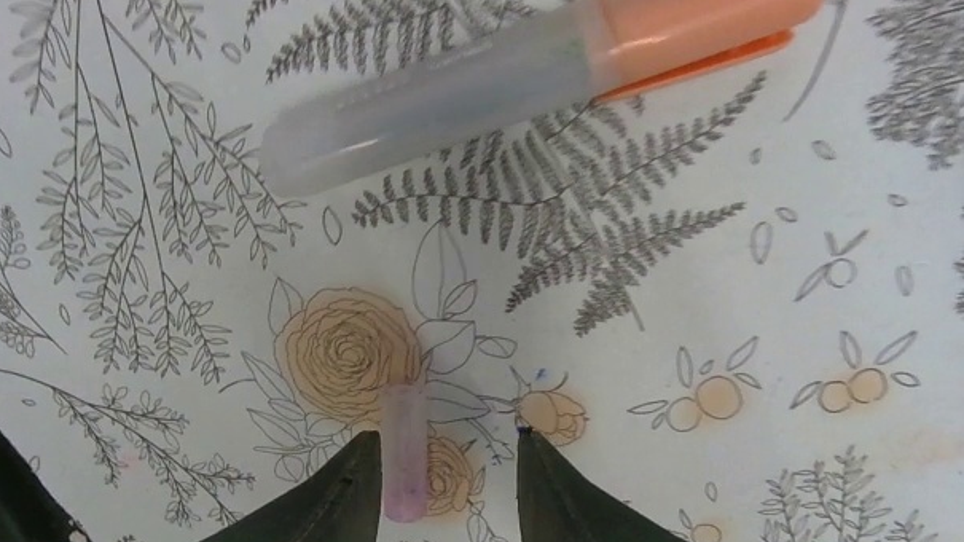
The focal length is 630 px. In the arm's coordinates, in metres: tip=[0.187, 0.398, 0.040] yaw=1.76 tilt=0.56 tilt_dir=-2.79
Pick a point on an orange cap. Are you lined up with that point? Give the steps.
Orange cap: pixel (679, 27)
Spot straight below the gripper: (459, 404)
Offset right in the image ~ 0.044 m
Offset up in the image ~ 0.088 m
Image right, in the arm's axes = (cos(yaw), sin(yaw)) = (cos(1.76), sin(1.76)) = (-0.188, 0.982)
Image up, in the arm's axes = (-sin(yaw), cos(yaw)) = (-0.982, -0.188)
Move = offset right * image right + offset up * image up = 0.044 * (-0.188, 0.982) + 0.088 * (-0.982, -0.188) = (-0.095, 0.027) m
New position = tip + move = (0.187, 0.398) + (-0.095, 0.027) = (0.092, 0.425) m
Length of the move = sqrt((-0.095)**2 + 0.027**2) = 0.099 m
Lined up (within 0.02 m)? 0.099 >= 0.02, so no
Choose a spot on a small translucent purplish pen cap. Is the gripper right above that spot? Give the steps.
Small translucent purplish pen cap: pixel (402, 428)
Spot straight below the gripper: (459, 404)
Offset right in the image ~ -0.015 m
Offset up in the image ~ -0.006 m
Image right, in the arm's axes = (cos(yaw), sin(yaw)) = (cos(1.76), sin(1.76)) = (-0.188, 0.982)
Image up, in the arm's axes = (-sin(yaw), cos(yaw)) = (-0.982, -0.188)
Move = offset right * image right + offset up * image up = -0.015 * (-0.188, 0.982) + (-0.006) * (-0.982, -0.188) = (0.009, -0.014) m
New position = tip + move = (0.187, 0.398) + (0.009, -0.014) = (0.196, 0.384) m
Length of the move = sqrt(0.009**2 + (-0.014)**2) = 0.017 m
Lined up (within 0.02 m)? 0.017 < 0.02, so yes
